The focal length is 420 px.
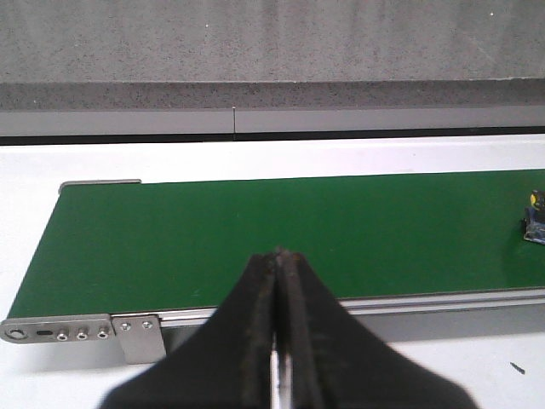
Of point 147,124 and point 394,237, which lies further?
point 147,124

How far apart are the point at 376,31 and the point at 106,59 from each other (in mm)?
416

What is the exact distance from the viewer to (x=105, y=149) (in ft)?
1.90

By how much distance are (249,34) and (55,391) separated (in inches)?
20.88

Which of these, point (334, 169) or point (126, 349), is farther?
point (334, 169)

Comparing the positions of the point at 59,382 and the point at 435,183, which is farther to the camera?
the point at 435,183

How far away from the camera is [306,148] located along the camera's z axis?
1.963ft

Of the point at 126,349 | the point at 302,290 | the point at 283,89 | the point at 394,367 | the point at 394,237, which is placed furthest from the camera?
the point at 283,89

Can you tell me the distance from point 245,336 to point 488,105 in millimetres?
623

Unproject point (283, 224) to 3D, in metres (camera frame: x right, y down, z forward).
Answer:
(0.009, 0.036, 0.389)

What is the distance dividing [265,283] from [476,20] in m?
0.80

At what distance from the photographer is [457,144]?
0.62m

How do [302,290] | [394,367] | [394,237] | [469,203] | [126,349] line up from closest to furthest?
1. [394,367]
2. [302,290]
3. [126,349]
4. [394,237]
5. [469,203]

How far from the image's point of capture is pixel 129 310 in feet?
1.04

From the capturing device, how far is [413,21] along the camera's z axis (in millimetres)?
724

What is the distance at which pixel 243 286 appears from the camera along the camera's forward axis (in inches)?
3.81

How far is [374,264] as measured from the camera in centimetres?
35.7

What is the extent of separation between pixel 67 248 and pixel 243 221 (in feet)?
0.50

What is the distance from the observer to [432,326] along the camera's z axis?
15.41 inches

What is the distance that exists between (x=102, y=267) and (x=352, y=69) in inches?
16.06

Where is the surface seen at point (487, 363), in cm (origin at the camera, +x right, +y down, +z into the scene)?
(18.6, 15.4, 36.6)

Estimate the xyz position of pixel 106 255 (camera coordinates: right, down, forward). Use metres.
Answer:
(-0.142, 0.059, 0.355)

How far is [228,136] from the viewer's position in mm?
609
